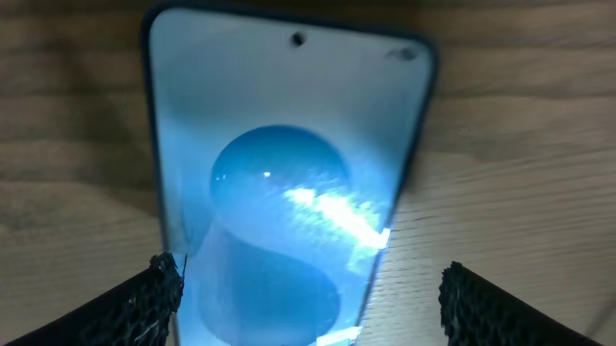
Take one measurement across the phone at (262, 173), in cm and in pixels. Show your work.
Actual span ≈ 7.9 cm
Endpoints: (158, 173), (405, 173)
Span in the image = 405 - 158 = 247 px
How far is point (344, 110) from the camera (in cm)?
8.9
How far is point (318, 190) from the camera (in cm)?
9.8
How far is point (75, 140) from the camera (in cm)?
9.3
